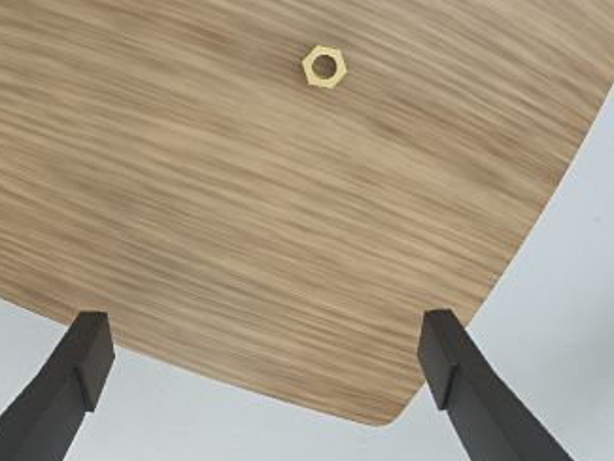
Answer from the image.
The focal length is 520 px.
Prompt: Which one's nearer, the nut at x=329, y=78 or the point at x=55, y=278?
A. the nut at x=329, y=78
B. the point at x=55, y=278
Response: A

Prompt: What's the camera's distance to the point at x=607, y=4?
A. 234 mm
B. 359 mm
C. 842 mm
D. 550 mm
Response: A

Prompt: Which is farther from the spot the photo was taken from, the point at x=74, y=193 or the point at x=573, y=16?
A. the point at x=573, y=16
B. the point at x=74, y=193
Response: B

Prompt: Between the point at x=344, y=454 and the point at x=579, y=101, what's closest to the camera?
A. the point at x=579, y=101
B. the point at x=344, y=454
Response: A

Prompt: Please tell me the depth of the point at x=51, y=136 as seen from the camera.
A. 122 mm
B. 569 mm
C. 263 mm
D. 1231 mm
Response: C

